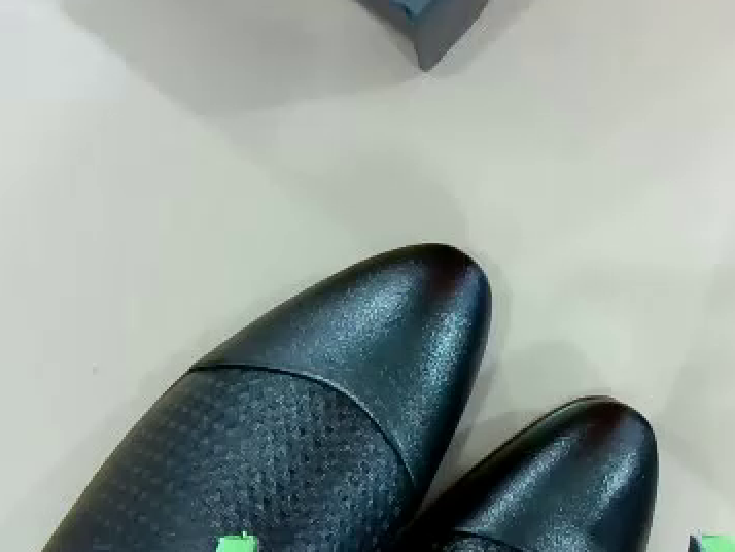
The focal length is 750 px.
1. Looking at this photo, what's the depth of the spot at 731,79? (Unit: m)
0.298 metres
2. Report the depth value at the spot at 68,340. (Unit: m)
0.259 metres
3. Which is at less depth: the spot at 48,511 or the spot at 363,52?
the spot at 48,511
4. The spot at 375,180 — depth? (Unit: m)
0.278 metres
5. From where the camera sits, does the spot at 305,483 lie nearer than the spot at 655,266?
yes
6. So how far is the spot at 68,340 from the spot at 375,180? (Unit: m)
0.128 metres
